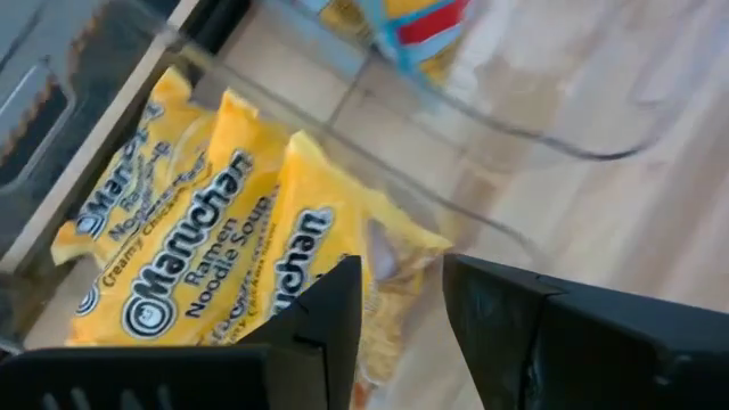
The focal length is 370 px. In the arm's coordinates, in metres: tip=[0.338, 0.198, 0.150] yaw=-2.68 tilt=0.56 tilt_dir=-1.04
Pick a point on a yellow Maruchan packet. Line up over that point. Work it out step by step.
Yellow Maruchan packet: pixel (168, 284)
Spot straight below the gripper: (394, 280)
Gap right in the image ≈ -0.107 m
Gap up in the image ≈ -0.002 m
Image right, in the arm's axes = (cos(yaw), sin(yaw)) = (cos(-2.68), sin(-2.68)) = (-0.895, -0.445)
Image up, in the arm's axes = (-sin(yaw), cos(yaw)) = (0.445, -0.895)
Move = gap right × image right + gap up × image up = -0.107 × (-0.895, -0.445) + (-0.002) × (0.445, -0.895) = (0.095, 0.049) m
Target = tip + move = (0.338, 0.198) + (0.095, 0.049) = (0.433, 0.247) m
Distance to move = √(0.095² + 0.049²) = 0.107 m
Lined up to begin with (within 0.02 m)? 0.107 ≥ 0.02, so no
